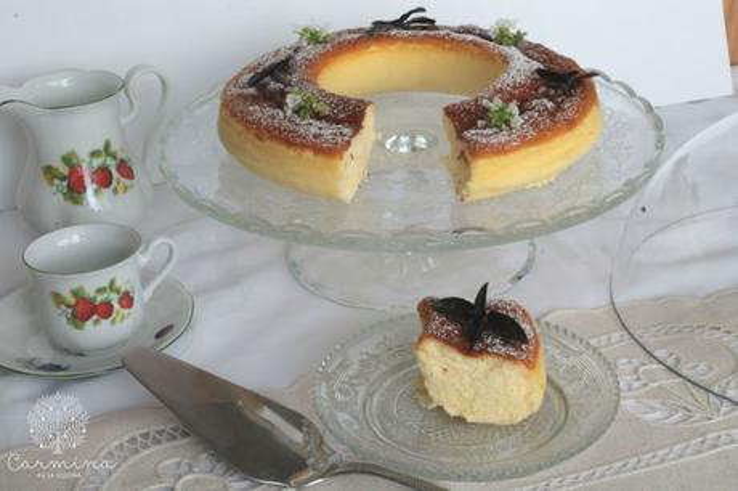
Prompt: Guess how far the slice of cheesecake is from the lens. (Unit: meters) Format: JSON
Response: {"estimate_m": 0.917}

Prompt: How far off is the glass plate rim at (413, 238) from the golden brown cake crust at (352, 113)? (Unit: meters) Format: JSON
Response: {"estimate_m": 0.117}

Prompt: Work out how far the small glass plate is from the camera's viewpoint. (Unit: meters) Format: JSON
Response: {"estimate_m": 0.921}

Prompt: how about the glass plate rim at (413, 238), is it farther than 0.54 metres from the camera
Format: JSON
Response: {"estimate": true}

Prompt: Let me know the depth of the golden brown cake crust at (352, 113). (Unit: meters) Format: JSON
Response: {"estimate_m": 1.053}

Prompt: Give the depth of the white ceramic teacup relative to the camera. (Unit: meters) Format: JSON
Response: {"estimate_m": 0.981}

